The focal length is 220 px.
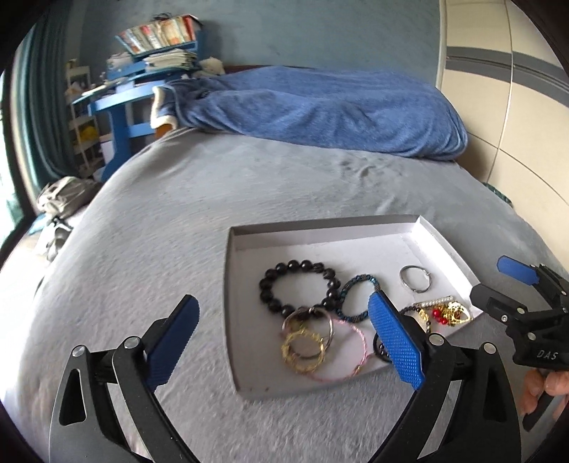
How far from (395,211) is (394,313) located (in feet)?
1.153

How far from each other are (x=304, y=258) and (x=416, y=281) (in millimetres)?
152

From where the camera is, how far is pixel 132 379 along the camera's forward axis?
45 millimetres

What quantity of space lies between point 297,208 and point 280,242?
4.12 inches

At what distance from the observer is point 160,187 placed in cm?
39.6

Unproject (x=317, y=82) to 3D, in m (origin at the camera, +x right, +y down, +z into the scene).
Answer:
(0.150, -0.708, 0.825)

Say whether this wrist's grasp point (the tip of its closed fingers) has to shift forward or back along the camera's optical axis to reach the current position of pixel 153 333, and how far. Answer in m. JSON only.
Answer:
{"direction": "back", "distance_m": 0.060}

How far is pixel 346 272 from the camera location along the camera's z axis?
0.253m

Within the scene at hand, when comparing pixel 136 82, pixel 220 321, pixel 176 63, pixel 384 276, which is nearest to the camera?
pixel 220 321

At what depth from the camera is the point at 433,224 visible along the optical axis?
36.3 centimetres

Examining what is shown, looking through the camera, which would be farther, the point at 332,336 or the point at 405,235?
the point at 405,235

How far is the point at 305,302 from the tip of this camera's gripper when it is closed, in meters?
0.097

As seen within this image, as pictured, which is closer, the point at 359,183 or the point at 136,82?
the point at 359,183

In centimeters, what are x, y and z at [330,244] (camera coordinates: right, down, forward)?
(6.2, 1.1, 29.2)

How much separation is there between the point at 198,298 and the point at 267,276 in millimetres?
79

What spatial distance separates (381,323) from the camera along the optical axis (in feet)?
0.312

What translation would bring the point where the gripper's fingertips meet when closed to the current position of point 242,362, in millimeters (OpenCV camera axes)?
(-36, 73, 32)

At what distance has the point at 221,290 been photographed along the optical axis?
224 mm

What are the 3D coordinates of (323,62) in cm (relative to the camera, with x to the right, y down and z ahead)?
(27.6, -122.6, 118.1)

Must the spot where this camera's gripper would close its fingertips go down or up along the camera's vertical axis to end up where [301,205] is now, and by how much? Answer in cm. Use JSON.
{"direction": "up", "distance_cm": 8.7}

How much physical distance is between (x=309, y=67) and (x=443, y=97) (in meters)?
0.944

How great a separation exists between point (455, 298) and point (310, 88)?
971 mm

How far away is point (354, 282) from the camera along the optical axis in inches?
9.38

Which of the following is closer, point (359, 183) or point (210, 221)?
point (210, 221)

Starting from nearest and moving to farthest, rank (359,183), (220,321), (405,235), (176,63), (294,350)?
1. (294,350)
2. (220,321)
3. (405,235)
4. (359,183)
5. (176,63)

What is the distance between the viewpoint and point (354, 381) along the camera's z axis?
15.1cm

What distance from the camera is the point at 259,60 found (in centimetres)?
115.8
